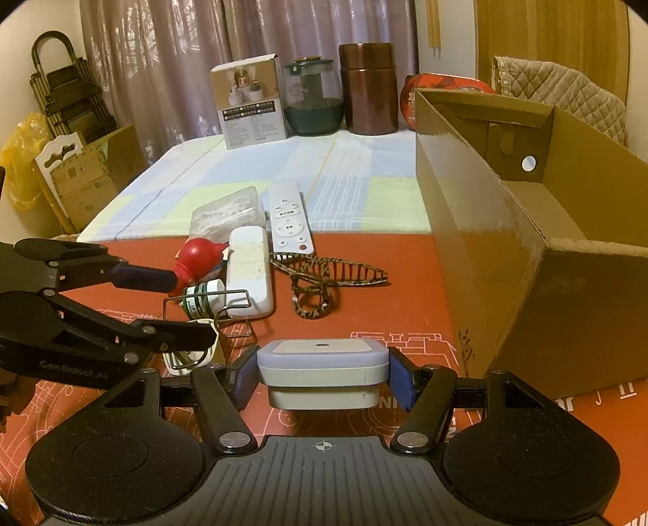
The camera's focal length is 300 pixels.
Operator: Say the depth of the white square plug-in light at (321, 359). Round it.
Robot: Roughly 12 centimetres.
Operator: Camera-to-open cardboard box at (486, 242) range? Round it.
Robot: Roughly 13 centimetres.
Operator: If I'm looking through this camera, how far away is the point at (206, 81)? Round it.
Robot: Roughly 122 centimetres.
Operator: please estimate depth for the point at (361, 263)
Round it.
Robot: Roughly 28 centimetres.
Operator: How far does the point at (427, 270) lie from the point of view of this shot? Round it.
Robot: Roughly 26 centimetres.
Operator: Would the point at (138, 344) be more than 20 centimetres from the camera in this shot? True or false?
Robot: False.
